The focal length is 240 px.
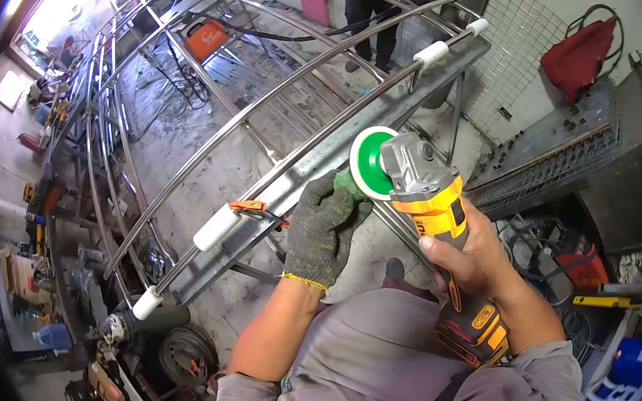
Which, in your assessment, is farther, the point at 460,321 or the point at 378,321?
the point at 378,321

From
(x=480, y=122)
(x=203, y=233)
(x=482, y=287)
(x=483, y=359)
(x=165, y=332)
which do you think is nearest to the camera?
(x=482, y=287)

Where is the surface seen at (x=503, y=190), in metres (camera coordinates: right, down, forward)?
(1.045, -0.053, 1.096)

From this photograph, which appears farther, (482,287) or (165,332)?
(165,332)

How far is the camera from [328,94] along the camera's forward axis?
183.7cm

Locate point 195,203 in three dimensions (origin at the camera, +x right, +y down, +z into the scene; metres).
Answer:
(-1.036, 0.024, 1.800)

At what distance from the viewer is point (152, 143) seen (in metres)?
2.08

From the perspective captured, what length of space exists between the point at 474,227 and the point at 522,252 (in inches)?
61.21

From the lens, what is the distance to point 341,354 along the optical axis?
328 mm

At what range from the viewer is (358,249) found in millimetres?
1526

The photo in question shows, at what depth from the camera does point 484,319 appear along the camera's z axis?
245 mm

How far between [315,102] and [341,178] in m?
1.70

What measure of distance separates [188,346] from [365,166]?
66.55 inches

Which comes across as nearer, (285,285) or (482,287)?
(482,287)

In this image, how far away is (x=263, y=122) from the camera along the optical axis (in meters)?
1.83

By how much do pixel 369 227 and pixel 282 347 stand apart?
131.3 centimetres

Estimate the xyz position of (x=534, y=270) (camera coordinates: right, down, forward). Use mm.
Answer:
(1386, 471, 1058)

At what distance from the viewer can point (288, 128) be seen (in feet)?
5.86

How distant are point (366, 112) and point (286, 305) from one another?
1.915 ft

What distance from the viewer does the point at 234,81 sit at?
2021 mm

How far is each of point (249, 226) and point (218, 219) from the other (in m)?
0.16

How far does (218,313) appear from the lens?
1.51m

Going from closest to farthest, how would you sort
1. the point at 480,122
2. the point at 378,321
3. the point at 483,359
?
the point at 483,359, the point at 378,321, the point at 480,122
